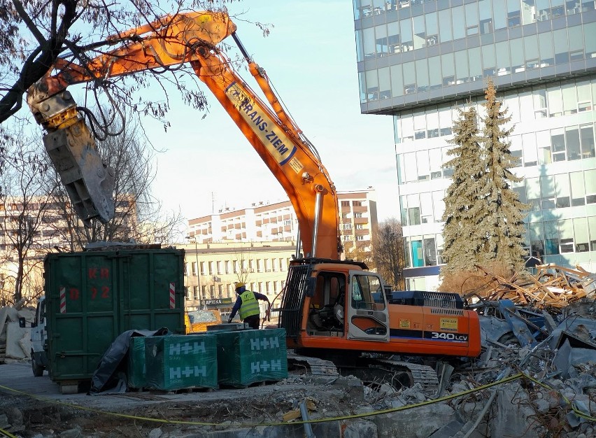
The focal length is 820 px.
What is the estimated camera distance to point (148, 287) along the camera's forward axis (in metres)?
13.9

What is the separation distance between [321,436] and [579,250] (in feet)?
144

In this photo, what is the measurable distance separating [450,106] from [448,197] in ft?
34.0

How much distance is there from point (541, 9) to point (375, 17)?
1106 centimetres

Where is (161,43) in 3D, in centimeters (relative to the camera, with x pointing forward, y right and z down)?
(1442, -241, -310)

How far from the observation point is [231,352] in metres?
12.8

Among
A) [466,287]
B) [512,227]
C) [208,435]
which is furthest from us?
[512,227]

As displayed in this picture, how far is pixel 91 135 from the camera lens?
1273 cm

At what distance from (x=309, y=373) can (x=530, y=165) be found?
41.1 m

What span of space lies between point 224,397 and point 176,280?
127 inches

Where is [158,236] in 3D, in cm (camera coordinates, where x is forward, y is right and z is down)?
(3725, -634, 81)

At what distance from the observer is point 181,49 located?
16328 millimetres

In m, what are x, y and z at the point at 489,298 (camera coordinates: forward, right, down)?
(25.08, 5.85, 2.43)

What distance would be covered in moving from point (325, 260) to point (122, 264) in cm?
409

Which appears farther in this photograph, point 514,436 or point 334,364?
point 334,364

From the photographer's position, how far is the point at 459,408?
11391 mm

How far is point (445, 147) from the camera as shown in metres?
55.0

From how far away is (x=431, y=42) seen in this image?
54.6 meters

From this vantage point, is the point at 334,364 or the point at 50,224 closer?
the point at 334,364

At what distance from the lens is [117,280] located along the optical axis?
539 inches

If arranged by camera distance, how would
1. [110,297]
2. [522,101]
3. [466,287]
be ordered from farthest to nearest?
1. [522,101]
2. [466,287]
3. [110,297]

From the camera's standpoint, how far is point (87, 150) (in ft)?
41.2

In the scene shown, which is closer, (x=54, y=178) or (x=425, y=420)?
(x=425, y=420)
